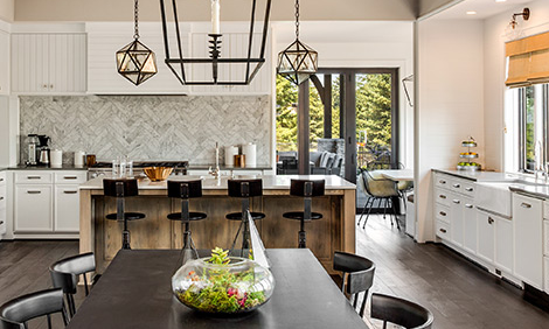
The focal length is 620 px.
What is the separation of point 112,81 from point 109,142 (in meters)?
0.88

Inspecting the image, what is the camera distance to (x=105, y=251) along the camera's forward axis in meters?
5.77

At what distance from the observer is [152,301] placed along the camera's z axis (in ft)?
7.53

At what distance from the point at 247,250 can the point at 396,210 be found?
7336 millimetres

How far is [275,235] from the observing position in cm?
594

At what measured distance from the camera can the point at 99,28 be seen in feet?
24.5

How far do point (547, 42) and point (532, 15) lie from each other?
56 centimetres

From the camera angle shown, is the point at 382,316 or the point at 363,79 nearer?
the point at 382,316

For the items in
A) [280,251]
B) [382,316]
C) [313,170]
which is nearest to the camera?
[382,316]

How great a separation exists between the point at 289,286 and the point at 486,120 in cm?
576

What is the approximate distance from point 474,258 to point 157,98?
4.31 m

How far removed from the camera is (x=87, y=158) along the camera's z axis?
785cm

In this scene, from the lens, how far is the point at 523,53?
6.69 metres

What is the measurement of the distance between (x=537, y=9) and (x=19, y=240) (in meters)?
6.39

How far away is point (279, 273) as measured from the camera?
9.24 feet

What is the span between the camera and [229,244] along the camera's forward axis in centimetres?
582

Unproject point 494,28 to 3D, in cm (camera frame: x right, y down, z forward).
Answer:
(253, -157, 744)

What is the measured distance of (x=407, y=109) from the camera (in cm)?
1034

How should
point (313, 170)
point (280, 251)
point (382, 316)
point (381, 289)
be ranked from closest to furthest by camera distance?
point (382, 316) < point (280, 251) < point (381, 289) < point (313, 170)

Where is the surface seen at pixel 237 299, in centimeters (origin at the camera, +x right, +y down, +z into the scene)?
(-13, 45, 207)

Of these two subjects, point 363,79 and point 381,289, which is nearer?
point 381,289

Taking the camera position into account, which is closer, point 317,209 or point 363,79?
point 317,209

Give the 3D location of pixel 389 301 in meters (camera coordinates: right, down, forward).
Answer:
(0.44, 0.53, 2.40)
